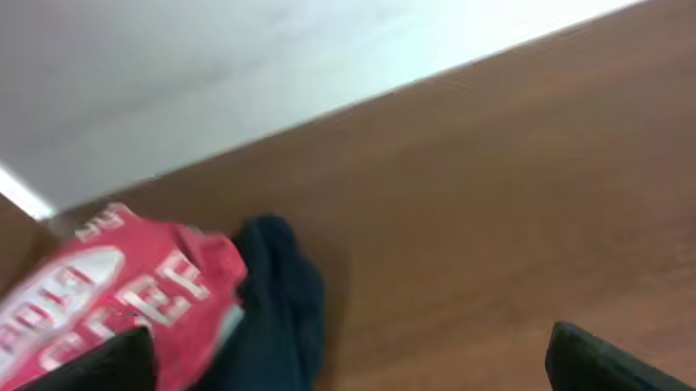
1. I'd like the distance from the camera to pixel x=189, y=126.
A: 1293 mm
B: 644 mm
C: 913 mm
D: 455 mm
B
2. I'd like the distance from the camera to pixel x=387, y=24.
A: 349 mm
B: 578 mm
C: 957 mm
B
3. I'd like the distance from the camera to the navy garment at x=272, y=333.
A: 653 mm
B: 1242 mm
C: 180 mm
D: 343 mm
D
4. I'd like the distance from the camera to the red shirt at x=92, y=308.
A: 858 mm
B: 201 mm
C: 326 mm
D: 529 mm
C
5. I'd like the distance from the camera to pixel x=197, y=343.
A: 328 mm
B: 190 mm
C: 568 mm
A
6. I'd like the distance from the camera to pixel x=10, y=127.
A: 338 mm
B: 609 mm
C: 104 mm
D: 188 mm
B
